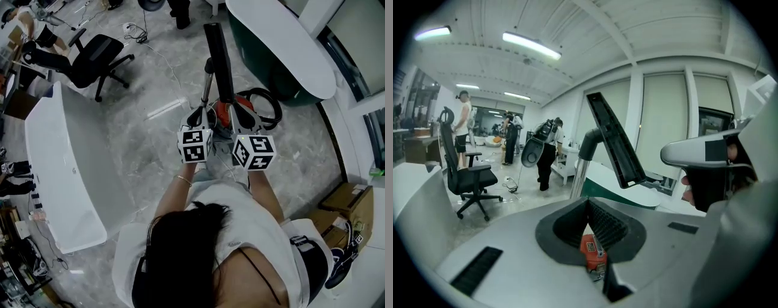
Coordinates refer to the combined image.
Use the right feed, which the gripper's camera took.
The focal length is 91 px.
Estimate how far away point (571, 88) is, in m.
2.874
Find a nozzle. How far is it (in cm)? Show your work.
Pixel: (612, 141)
Endpoints: (603, 142), (626, 134)
Size in the image = sqrt((626 - 603)**2 + (142 - 134)**2) = 24 px
Physical size ~ 4.7 cm
Depth = focal length * physical size / size in the image = 91 * 4.7 / 24 = 17.8 cm
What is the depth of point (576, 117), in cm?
261.2
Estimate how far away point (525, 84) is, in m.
2.818
